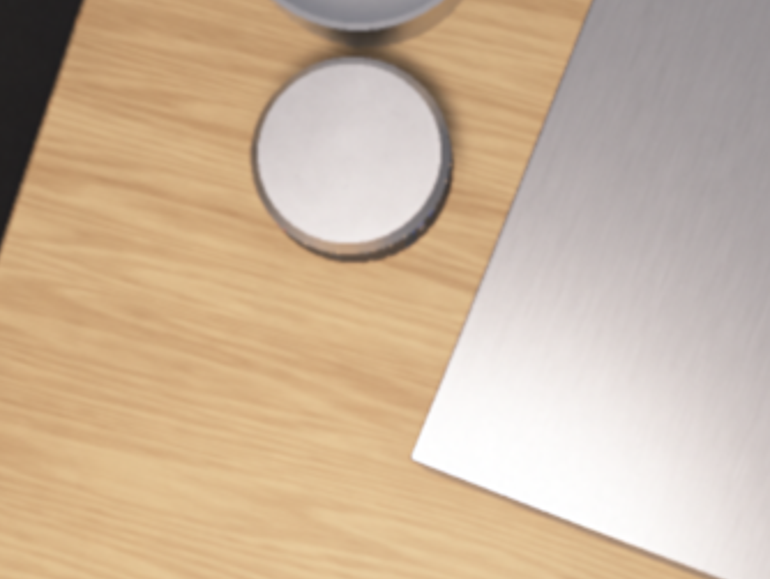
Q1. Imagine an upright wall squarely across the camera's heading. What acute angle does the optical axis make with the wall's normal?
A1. around 80 deg

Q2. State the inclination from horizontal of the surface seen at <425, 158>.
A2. around 0 deg

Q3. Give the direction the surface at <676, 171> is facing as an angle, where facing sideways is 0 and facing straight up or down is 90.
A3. around 90 deg

